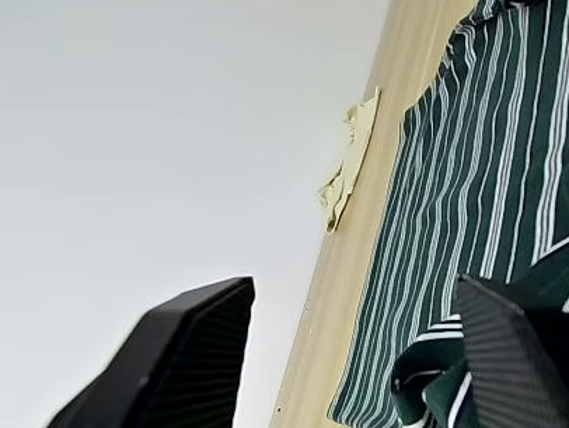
> Please report the distance between the lens and the surface at <523, 268>. In cm, please. Answer in JSON.
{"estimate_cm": 16.4}
> distance camera the surface at <348, 150>
In cm, please. Answer in JSON.
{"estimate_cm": 70.1}
> Depth to the surface at <346, 250>, please. In cm, please. Answer in JSON.
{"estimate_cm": 52.8}
